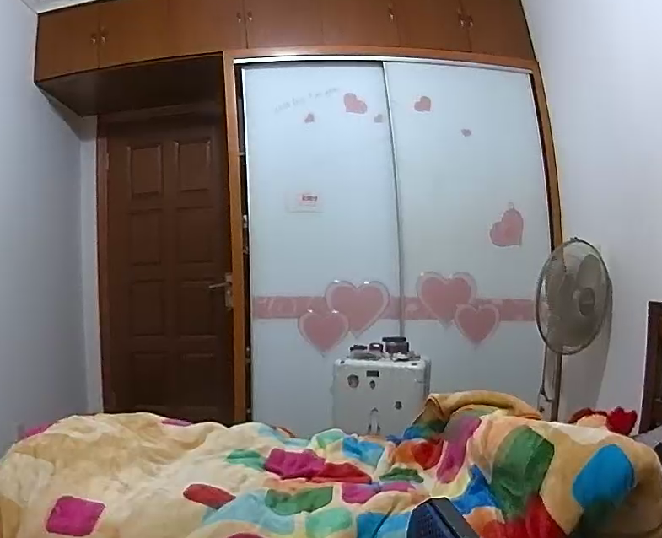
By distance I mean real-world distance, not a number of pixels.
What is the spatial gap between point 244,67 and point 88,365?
1.95 m

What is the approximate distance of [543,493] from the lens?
2.315ft

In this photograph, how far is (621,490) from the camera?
0.63 m

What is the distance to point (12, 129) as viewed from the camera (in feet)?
6.87

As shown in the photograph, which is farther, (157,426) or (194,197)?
(194,197)

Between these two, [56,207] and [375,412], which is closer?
[375,412]

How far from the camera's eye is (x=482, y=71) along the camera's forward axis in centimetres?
240.7

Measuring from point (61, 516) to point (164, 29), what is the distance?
2.34m

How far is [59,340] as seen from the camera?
2.50 meters

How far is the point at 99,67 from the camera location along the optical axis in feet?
7.59

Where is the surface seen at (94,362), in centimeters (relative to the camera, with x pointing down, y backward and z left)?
(54.3, -285.4, 140.2)

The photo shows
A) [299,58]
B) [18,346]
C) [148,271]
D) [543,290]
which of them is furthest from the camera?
[148,271]

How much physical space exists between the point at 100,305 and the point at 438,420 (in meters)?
2.27

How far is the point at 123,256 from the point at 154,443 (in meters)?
2.08

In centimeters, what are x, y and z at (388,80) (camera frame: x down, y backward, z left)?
(-89.9, -239.6, -31.3)

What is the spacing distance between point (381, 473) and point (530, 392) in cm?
142.3

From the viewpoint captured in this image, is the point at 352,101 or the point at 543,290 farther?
the point at 352,101

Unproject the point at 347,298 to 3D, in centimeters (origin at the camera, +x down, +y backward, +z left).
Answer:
(13.1, -233.6, -7.5)

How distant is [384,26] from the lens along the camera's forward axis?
2.38 meters

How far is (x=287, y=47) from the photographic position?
7.709 ft

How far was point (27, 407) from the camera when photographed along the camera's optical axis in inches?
82.06

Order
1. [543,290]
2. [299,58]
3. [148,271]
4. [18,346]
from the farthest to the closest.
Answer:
[148,271]
[299,58]
[18,346]
[543,290]

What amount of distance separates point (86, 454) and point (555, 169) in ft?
7.66
